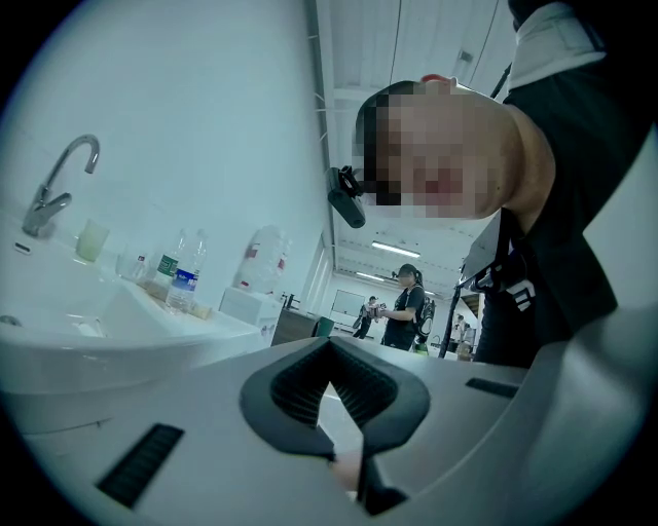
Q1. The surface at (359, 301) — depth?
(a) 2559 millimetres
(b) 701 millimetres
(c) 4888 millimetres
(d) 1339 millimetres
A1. c

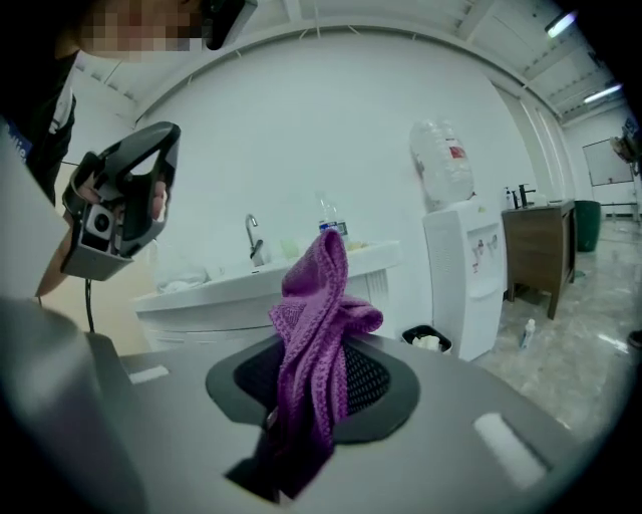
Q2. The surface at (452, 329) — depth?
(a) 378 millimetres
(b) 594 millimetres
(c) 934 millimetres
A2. b

